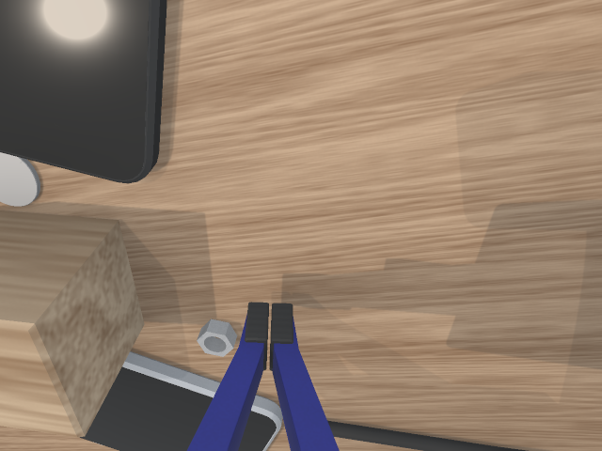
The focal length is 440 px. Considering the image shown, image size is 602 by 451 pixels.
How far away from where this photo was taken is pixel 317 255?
0.485 ft

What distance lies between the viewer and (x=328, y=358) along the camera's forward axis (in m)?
0.176

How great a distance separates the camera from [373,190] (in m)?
0.132

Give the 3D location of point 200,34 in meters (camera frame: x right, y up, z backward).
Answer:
(-0.026, 0.049, -0.112)

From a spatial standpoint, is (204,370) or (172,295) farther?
(204,370)

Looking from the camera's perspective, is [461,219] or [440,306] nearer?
[461,219]

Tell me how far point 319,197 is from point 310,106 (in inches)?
1.13

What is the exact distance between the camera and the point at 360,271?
0.150m

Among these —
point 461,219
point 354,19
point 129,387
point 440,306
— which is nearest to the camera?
point 354,19

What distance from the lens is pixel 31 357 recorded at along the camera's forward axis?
0.112 m

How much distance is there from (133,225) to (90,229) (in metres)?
0.014

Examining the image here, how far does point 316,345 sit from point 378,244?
0.177ft

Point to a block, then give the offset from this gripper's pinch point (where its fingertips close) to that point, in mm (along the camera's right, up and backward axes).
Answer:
(16, 319), offset (-62, 7, 40)

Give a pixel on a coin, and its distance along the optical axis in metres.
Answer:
[6,177], 0.140 metres

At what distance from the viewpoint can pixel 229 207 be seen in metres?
0.141

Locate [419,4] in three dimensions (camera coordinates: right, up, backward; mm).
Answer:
(27, 52, -104)

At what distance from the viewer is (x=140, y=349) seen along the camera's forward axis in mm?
186

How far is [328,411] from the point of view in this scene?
0.195 m

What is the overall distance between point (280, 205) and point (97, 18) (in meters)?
0.071

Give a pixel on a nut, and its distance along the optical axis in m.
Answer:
[215,343], 0.174 m
